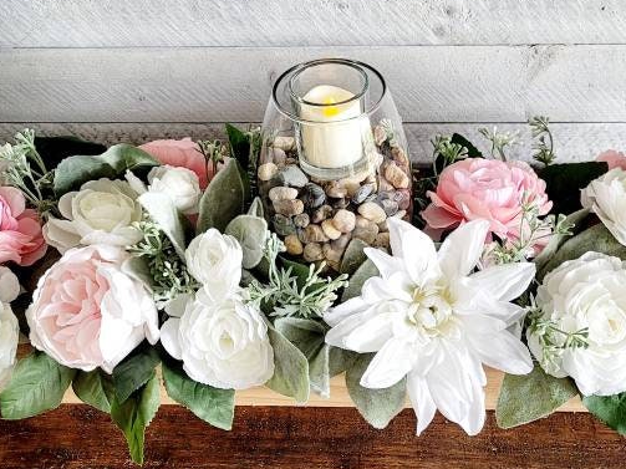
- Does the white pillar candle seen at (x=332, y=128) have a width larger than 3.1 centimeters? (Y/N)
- Y
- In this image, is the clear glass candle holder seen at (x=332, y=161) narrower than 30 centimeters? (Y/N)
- Y
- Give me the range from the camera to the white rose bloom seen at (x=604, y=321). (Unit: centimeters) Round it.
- around 84 centimeters
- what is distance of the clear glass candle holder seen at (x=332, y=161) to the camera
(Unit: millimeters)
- around 865 millimeters
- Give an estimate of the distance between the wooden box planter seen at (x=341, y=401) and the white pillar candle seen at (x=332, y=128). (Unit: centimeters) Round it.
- around 26 centimeters
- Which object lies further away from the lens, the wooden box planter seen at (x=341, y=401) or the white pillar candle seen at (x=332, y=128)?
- the wooden box planter
